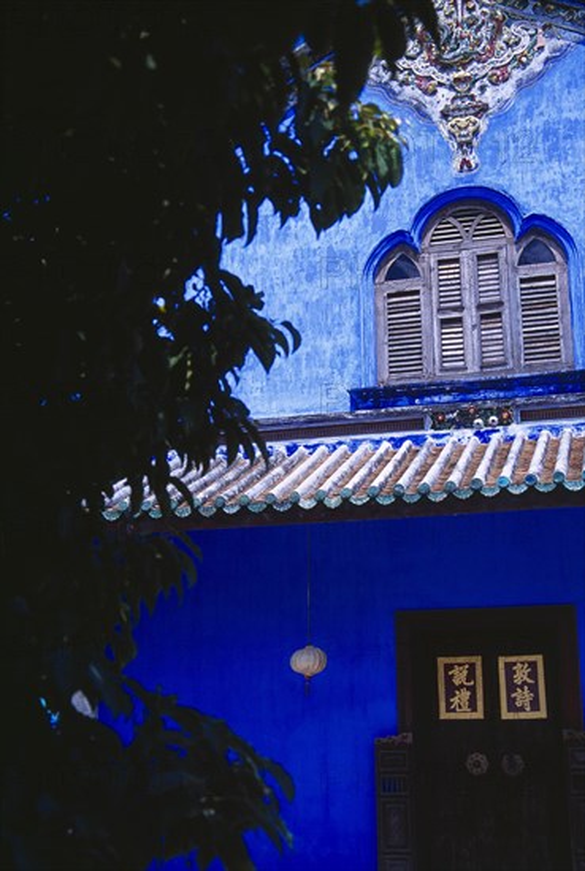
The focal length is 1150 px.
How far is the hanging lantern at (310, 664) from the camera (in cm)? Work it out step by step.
Edges: (289, 661), (327, 661)
Actual size ~ 26.0 cm
Size in pixels = 327 - 289 = 38 px
Depth = focal length * actual size / size in pixels = 1150 * 26.0 / 38 = 786.8 cm
